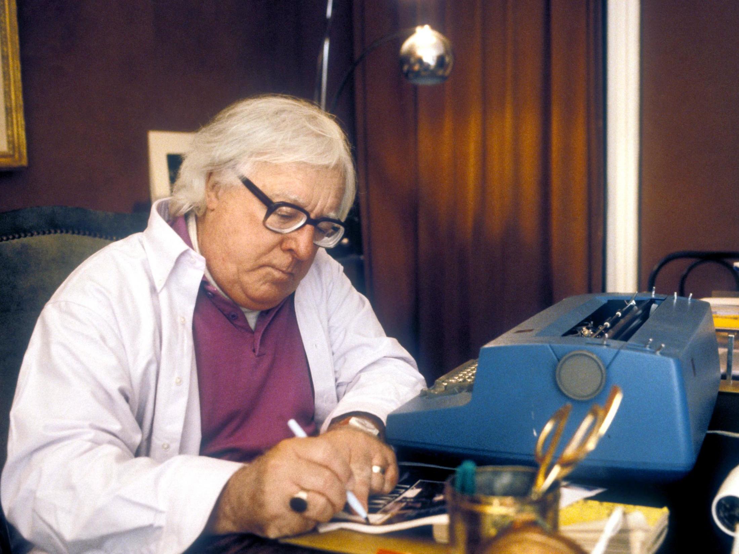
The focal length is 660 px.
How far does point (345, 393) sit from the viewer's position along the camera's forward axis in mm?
1444

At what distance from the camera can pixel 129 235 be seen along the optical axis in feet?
4.81

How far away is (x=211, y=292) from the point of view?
4.15ft

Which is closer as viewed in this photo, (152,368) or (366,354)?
(152,368)

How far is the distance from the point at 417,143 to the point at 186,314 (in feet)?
7.14

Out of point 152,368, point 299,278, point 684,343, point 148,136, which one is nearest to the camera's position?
point 684,343

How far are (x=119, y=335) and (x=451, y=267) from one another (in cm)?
222

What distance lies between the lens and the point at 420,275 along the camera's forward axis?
3.22 meters

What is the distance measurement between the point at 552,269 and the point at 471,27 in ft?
3.76

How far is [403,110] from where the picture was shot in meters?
3.19

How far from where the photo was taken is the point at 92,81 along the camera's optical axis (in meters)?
2.16

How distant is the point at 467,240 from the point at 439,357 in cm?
59

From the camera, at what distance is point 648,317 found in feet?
3.92

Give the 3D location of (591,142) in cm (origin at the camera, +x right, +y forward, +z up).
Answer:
(94, 281, 57)

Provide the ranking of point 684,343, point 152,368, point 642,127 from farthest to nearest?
point 642,127, point 152,368, point 684,343

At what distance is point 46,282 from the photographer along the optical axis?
1.22 m

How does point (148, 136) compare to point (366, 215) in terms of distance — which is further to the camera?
point (366, 215)

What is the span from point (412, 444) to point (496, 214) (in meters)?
2.19

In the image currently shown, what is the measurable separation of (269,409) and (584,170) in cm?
201

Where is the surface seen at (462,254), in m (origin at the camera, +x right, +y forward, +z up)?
(0.44, 3.12, 0.11)

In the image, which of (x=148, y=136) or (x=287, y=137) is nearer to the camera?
(x=287, y=137)

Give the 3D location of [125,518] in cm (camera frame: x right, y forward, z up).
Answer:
(-29, 78, -29)

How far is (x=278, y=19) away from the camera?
3199 mm
